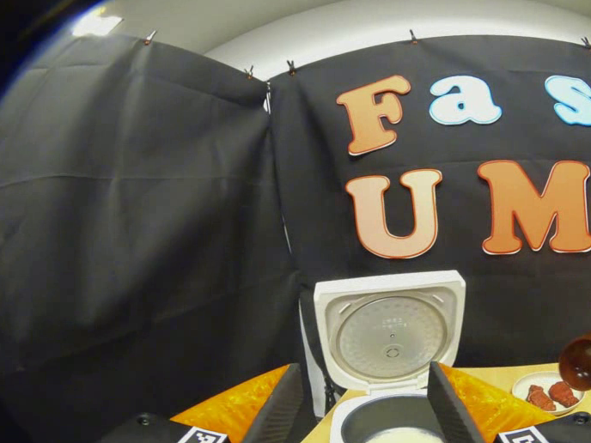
Q: Estimate how far from the lens the small plate @ x=537, y=379 is. Reply in plain English.
A: Somewhere near 0.381 m.
Q: hey which is further back, the spot at pixel x=262, y=440 or the spot at pixel x=162, y=145
Reply in plain English.
A: The spot at pixel x=162, y=145.
Q: Is the spot at pixel x=350, y=439 nearer the camera than the spot at pixel x=249, y=262, or is it the reverse? Reply in plain English.
A: the spot at pixel x=350, y=439
Q: depth from camera for the spot at pixel x=293, y=170
Reply in plain English.
A: It's about 1.160 m away.
